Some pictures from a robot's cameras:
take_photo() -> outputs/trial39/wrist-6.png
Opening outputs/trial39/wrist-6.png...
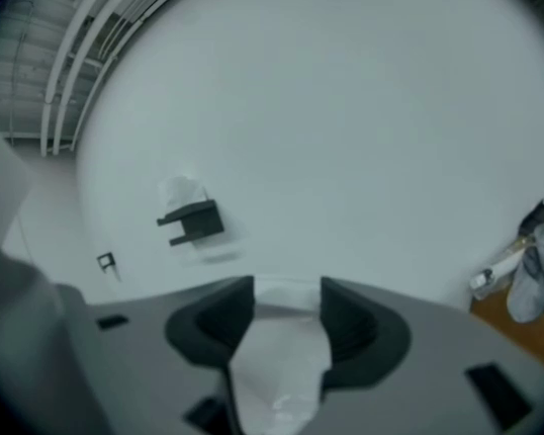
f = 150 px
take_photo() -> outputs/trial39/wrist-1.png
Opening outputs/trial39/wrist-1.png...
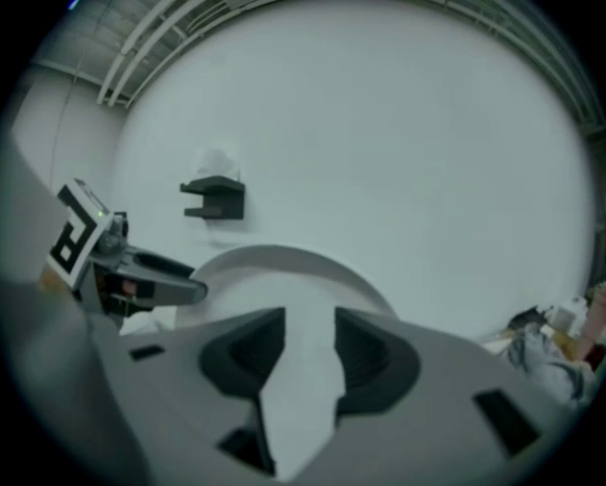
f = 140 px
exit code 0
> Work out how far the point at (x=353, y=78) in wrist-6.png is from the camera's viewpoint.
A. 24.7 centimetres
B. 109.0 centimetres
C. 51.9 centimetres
A
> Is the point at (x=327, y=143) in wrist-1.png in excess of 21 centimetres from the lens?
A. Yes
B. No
A
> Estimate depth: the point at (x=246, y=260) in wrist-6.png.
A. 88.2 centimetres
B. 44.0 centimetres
B
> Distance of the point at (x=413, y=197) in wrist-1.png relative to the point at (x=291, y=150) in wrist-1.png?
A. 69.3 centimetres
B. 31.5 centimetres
B
